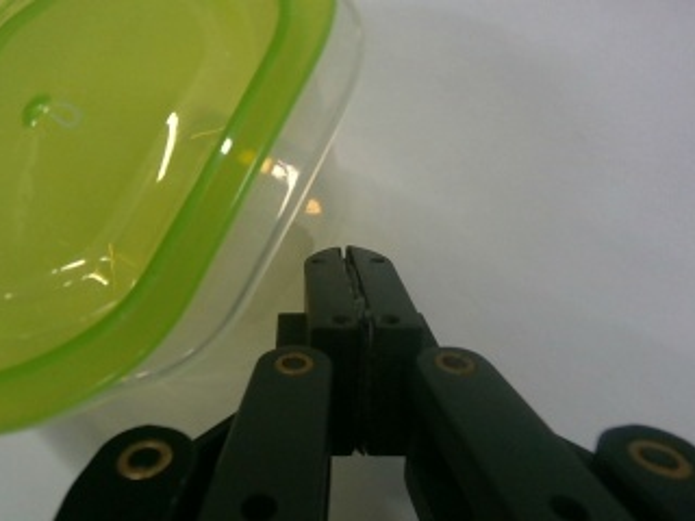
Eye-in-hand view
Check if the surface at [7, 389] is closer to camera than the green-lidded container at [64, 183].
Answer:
Yes
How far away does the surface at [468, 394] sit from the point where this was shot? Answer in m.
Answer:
0.064
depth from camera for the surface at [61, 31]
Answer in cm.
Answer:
17.8
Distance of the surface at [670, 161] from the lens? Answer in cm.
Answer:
11.6
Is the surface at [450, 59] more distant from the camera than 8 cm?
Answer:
Yes
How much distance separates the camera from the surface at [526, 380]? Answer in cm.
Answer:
10.8
